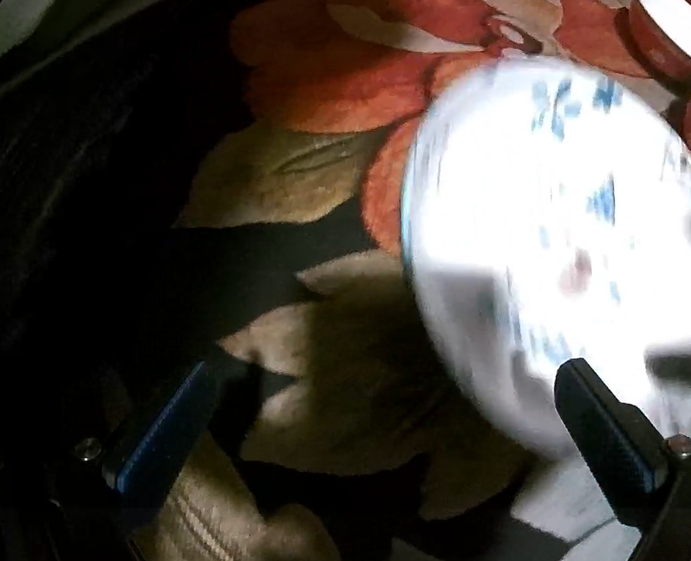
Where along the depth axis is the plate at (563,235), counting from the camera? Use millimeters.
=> ~168 mm
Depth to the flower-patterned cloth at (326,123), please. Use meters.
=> ~0.190 m
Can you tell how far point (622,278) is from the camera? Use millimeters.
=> ~166 mm
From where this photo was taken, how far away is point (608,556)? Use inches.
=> ~5.5 in
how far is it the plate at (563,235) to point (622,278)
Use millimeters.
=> ~40 mm
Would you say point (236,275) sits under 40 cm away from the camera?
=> yes
